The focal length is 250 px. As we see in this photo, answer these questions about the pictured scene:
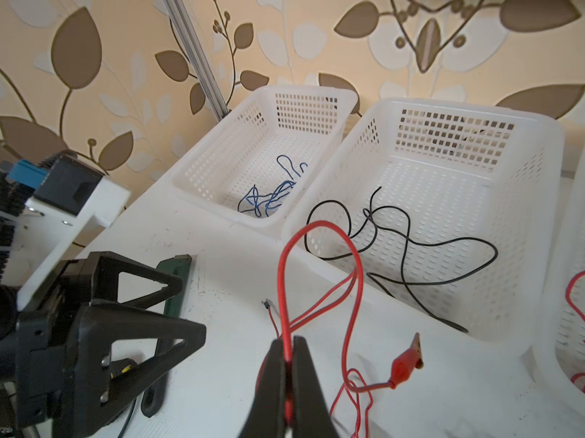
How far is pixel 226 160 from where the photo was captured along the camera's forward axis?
0.55 m

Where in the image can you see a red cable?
(282,288)

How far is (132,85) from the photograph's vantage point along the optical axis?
596mm

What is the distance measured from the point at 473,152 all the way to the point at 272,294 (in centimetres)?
40.1

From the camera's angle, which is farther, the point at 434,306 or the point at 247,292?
the point at 247,292

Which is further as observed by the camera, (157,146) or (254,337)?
(157,146)

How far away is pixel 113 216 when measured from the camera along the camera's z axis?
0.560ft

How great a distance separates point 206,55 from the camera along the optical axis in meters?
0.69

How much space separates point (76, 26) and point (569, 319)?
0.92 metres

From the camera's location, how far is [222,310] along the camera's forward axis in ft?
1.30

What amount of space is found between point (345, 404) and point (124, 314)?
0.27 meters

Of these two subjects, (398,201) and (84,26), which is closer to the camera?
(398,201)

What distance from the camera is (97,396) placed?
0.14 meters

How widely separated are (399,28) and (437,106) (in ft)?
0.46

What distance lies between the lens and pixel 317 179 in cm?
37.0

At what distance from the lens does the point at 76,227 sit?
159mm

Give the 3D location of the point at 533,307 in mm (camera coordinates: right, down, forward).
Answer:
(212, 73, 223)

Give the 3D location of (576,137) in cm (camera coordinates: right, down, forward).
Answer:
(44.7, -12.1, 39.3)
